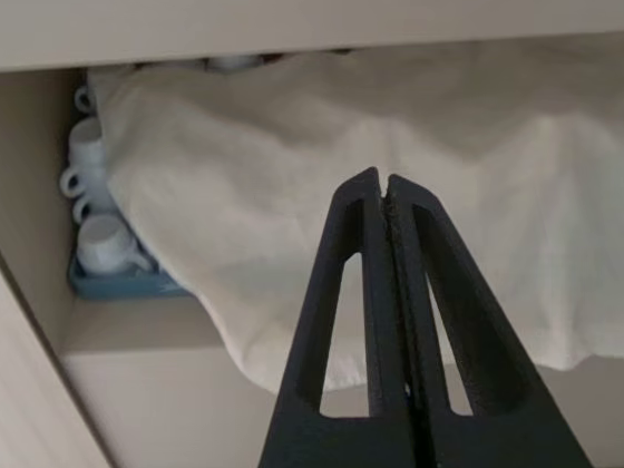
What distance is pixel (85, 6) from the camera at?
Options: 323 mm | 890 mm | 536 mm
536 mm
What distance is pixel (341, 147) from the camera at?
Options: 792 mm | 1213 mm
792 mm
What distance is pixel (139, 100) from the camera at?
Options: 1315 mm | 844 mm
844 mm
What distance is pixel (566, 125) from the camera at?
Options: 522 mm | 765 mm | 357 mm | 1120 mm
765 mm
